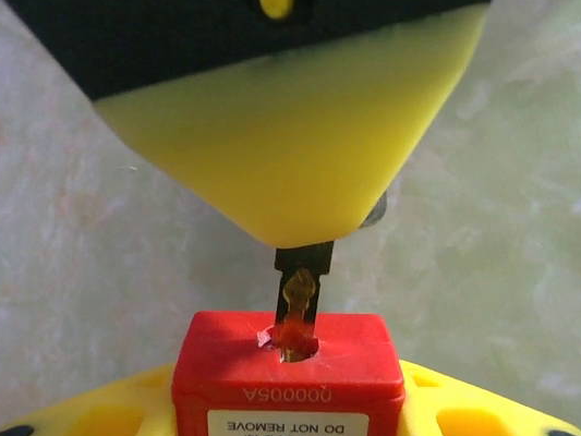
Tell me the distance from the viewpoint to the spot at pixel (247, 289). 30.1 centimeters
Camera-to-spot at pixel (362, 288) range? 26.2 centimeters
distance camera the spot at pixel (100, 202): 39.9 centimeters
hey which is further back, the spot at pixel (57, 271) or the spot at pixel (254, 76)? The spot at pixel (57, 271)
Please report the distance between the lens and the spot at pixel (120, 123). 3.7 centimeters
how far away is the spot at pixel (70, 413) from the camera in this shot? 6.6 centimeters
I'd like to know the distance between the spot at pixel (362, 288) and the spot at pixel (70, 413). 21.2 centimeters
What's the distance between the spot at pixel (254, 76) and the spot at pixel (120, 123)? 1.3 centimeters
